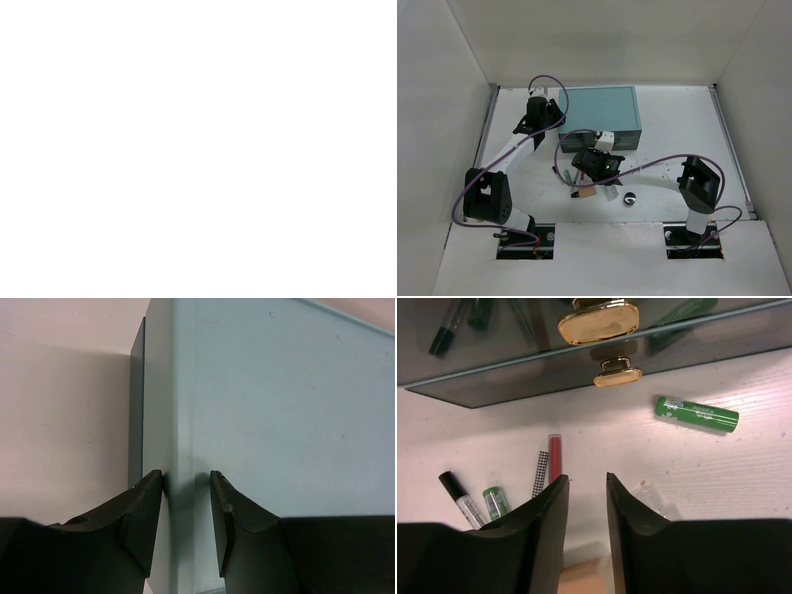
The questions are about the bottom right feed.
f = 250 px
Prompt: Is the tool tip closer to the black-and-white tube at (462, 498) or the red pencil at (555, 455)?
Response: The red pencil.

Prompt: how far is the green stick at (696, 414) away from the gripper tips
Response: 4.7 inches.

Prompt: How far across, left or right, is the checkered pencil at (540, 472) from the jaws?
Response: Left 2.0 inches.

Prompt: Looking at the image, how far left or right of the fingertips is the beige block at (584, 578)?
Response: Left 0.2 inches.

